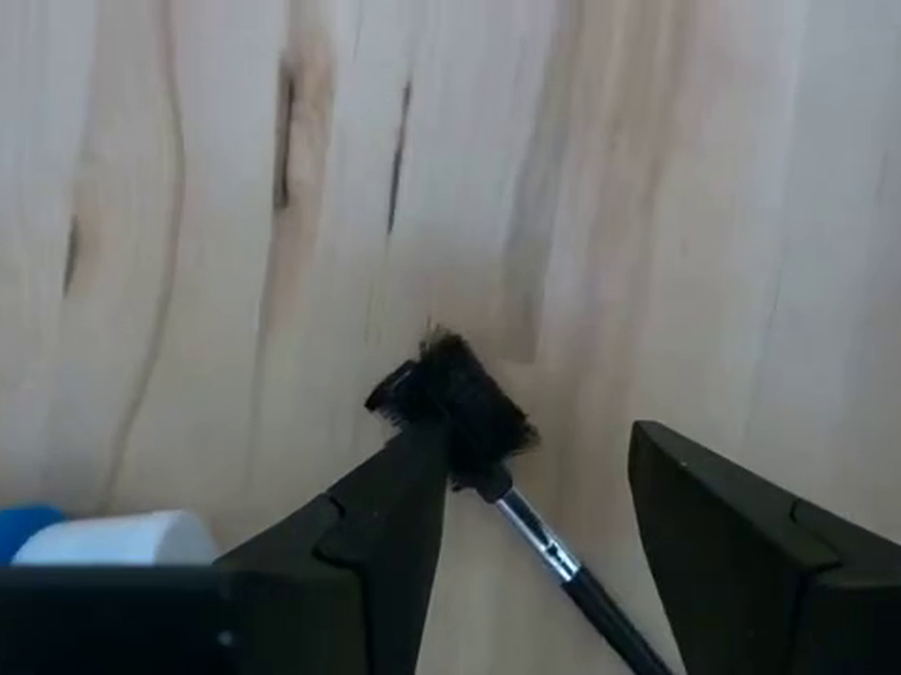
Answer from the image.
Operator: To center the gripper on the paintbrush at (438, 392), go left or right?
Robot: Left
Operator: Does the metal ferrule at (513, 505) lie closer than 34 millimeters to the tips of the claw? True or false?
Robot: True
